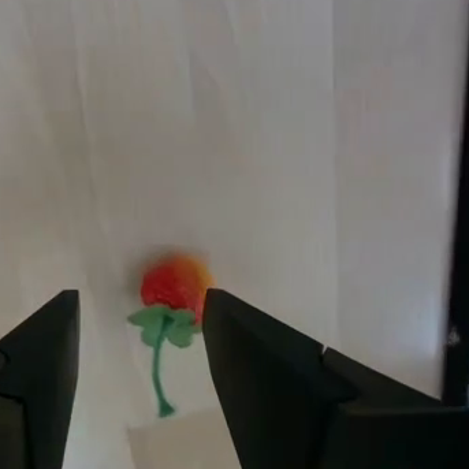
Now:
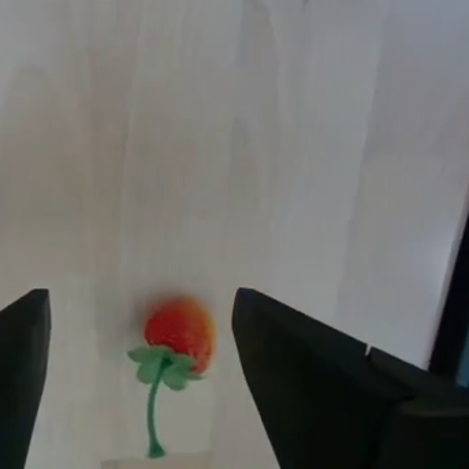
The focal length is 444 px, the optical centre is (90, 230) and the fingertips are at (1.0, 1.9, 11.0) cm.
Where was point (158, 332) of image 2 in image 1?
[153, 291]
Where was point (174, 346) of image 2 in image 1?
[169, 303]
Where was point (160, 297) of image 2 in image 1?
[151, 256]
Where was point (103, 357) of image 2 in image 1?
[104, 326]
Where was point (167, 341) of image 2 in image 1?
[162, 298]
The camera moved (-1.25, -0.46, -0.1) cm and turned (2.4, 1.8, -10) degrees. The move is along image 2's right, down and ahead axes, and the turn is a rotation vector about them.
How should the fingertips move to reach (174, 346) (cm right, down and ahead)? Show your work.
In image 1: (169, 303)
Lens distortion: small
With the camera's turn undone = (169, 303) rotated by (-2.4, -1.8, 10) degrees = (140, 333)
Disparity in x = 140 - 174 = -34 px
Pixels from centre = 140 - 90 = 50 px
Depth = (focal length * move right - pixels from centre * move ahead) / disparity = (444 * (-1.25) - 50 * (-0.1)) / (-34) = (-555 - (-5)) / (-34) = -550 / (-34) = 16.2 cm
Right of the camera = (x - centre x) * depth / focal length = (174 - 90) * 16.2 / 444 = 3.1 cm
Down from the camera = (y - centre y) * depth / focal length = (346 - 230) * 16.2 / 444 = 4.2 cm
From the fingertips = (right, down, depth) - fingertips = (3.1, 4.2, 16.2) - (1.0, 1.9, 11.0) = (2.1, 2.3, 5.2) cm
Would the fingertips close on that exact spot? no
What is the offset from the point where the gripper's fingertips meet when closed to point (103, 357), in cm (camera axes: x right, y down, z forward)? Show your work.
In image 1: (104, 326)
Lens distortion: small
With the camera's turn undone = (104, 326) rotated by (-2.4, -1.8, 10) degrees = (72, 345)
Disparity in x = 72 - 103 = -31 px
Pixels from centre = 72 - 90 = -18 px
Depth = (focal length * move right - pixels from centre * move ahead) / disparity = (444 * (-1.25) - (-18) * (-0.1)) / (-31) = (-555 - 1.8) / (-31) = -556.8 / (-31) = 18.0 cm
Right of the camera = (x - centre x) * depth / focal length = (103 - 90) * 18.0 / 444 = 0.5 cm
Down from the camera = (y - centre y) * depth / focal length = (357 - 230) * 18.0 / 444 = 5.1 cm
From the fingertips = (right, down, depth) - fingertips = (0.5, 5.1, 18.0) - (1.0, 1.9, 11.0) = (-0.5, 3.2, 7.0) cm
Would the fingertips close on that exact spot? no
